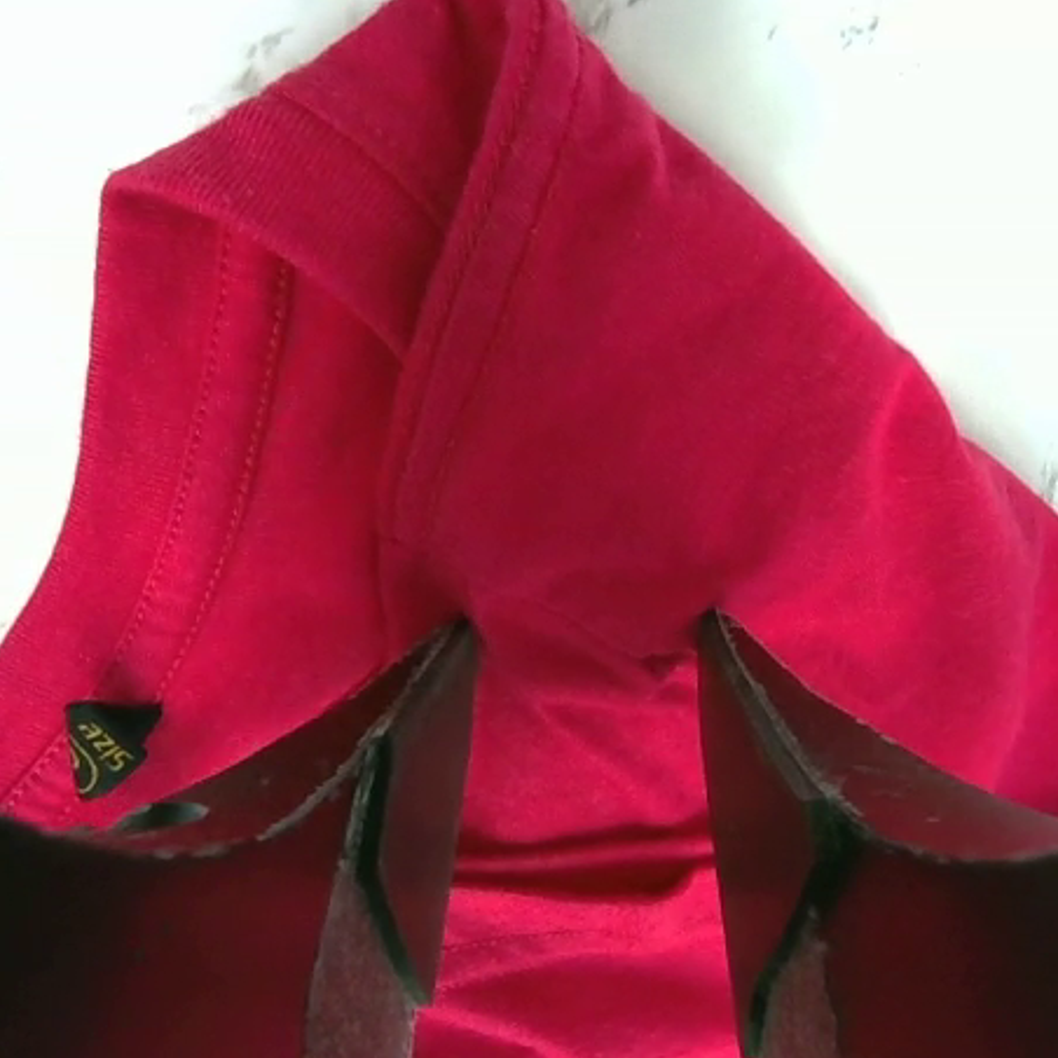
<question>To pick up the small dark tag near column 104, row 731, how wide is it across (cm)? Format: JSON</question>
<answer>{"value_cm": 1.1}</answer>
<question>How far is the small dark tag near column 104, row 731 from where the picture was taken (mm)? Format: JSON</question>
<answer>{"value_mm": 136}</answer>
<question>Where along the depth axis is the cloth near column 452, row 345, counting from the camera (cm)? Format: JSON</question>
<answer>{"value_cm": 12.8}</answer>
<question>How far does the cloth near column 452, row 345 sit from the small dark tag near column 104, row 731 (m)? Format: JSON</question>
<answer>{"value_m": 0.078}</answer>
